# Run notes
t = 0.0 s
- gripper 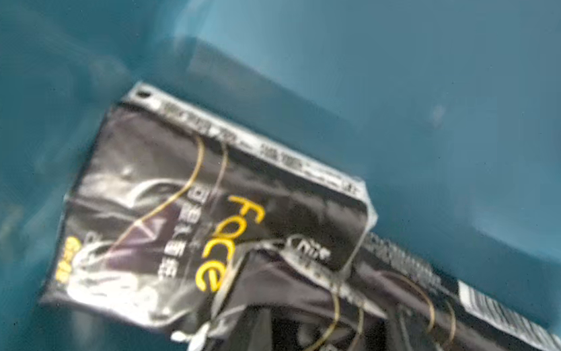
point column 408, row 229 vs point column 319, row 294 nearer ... point column 319, row 294
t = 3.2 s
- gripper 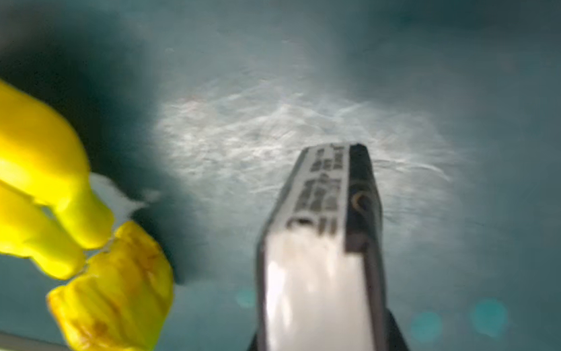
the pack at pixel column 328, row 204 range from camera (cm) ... 7.6
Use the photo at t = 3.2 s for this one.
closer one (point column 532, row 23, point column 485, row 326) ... point column 532, row 23
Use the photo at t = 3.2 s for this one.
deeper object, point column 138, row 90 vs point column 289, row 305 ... point column 138, row 90
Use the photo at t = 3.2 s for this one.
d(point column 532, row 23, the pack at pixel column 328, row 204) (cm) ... 13.4
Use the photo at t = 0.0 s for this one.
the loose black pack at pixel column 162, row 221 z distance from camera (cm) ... 10.3
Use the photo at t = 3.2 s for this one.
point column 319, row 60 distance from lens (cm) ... 18.1
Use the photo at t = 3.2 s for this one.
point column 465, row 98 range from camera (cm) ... 17.6
